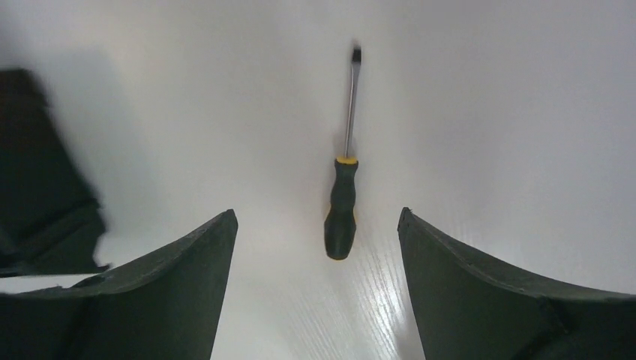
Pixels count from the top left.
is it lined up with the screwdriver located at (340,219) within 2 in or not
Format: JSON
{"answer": false}
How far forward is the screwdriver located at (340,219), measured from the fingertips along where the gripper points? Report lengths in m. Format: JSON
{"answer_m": 0.052}
